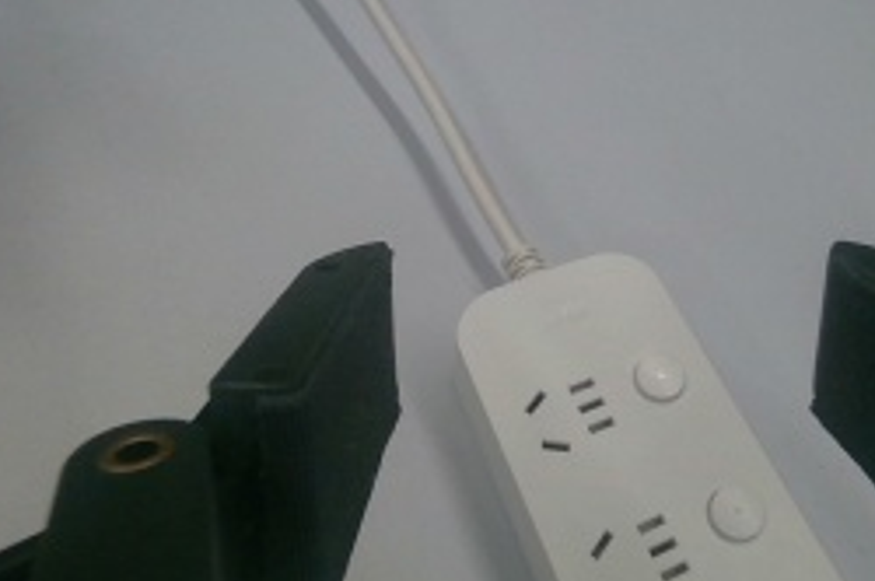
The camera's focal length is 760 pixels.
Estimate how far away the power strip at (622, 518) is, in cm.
20.8
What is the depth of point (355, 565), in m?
0.217
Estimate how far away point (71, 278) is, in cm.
26.1
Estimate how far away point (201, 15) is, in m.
0.339
